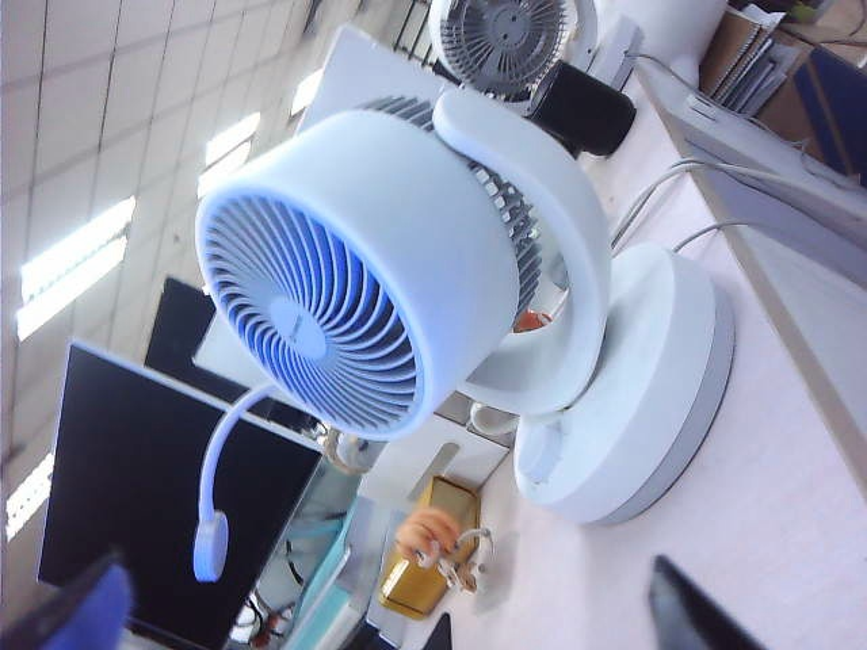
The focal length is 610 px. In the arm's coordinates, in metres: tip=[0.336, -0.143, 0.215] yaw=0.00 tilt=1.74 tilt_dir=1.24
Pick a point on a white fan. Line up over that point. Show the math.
White fan: pixel (407, 271)
Spot straight below the gripper: below the picture
Offset right in the picture ≈ 0.015 m
Offset up in the picture ≈ 0.233 m
Picture right, in the arm's axes = (cos(yaw), sin(yaw)) = (cos(0.00), sin(0.00)) = (1.000, 0.000)
Picture up, in the arm's axes = (-sin(yaw), cos(yaw)) = (0.000, 1.000)
Move = offset right × picture right + offset up × picture up = 0.015 × (1.000, 0.000) + 0.233 × (0.000, 1.000) = (0.015, 0.233) m
Goal = tip + move = (0.336, -0.143) + (0.015, 0.233) = (0.351, 0.090) m
Distance to move = √(0.015² + 0.233²) = 0.233 m
Lined up already (within 0.02 m)? 0.233 ≥ 0.02, so no
